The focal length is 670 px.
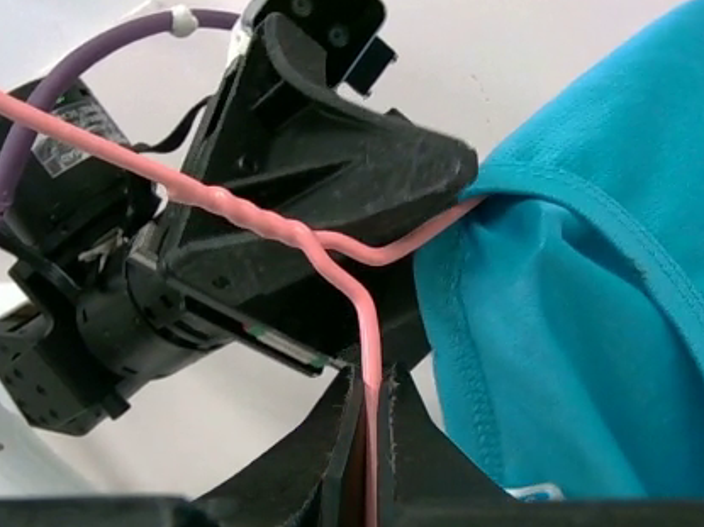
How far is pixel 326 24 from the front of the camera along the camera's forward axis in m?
0.26

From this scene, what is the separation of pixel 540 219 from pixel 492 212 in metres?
0.01

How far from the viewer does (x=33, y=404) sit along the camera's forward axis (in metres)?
0.30

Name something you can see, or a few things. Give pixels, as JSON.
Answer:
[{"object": "shirt", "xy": [652, 375]}, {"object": "pink wire hanger", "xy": [307, 231]}]

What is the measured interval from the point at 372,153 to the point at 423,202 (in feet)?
0.09

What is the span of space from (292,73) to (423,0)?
494 mm

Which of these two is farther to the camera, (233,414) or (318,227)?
(233,414)

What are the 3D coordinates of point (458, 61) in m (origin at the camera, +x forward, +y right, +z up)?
(0.656, 0.105, 0.196)

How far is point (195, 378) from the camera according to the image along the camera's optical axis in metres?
0.80

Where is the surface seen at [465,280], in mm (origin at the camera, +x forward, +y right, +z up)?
(154, 26, -4)

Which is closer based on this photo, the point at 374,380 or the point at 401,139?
the point at 374,380

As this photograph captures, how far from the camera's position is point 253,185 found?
0.596 feet

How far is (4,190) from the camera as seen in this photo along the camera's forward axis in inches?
9.43

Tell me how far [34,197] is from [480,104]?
49.6cm

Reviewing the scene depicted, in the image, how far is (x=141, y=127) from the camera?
698 millimetres

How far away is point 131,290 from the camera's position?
24.8cm

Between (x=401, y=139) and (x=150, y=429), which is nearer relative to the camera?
(x=401, y=139)

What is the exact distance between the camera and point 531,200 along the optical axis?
0.15 metres
